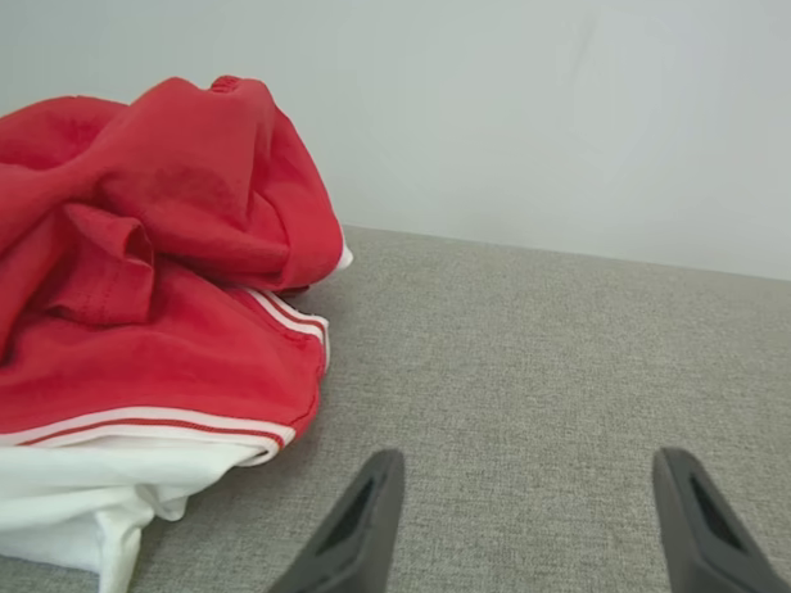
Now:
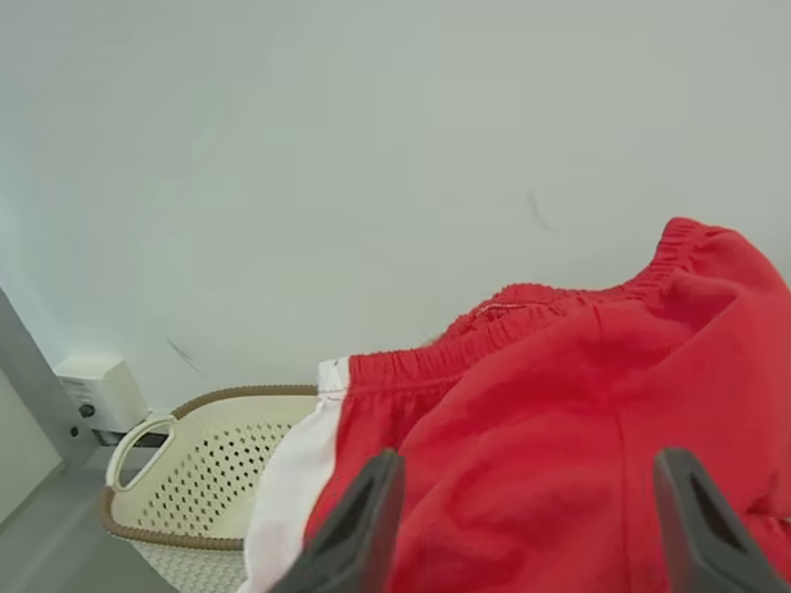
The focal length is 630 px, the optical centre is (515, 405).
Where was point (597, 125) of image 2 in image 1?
[292, 64]
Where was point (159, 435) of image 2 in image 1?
out of view
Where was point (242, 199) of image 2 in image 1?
out of view
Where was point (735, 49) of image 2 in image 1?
[404, 10]
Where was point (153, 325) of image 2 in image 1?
out of view
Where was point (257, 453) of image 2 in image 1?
out of view
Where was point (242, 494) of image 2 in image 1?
out of view
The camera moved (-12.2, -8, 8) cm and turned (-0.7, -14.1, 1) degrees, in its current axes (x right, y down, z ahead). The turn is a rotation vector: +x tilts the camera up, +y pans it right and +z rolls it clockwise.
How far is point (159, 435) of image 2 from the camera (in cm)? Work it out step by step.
Match in image 1: out of view, so can't triangulate
Estimated depth ~ 71.0 cm
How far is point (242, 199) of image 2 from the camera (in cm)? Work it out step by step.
Match in image 1: out of view, so can't triangulate
Estimated depth ~ 55.8 cm
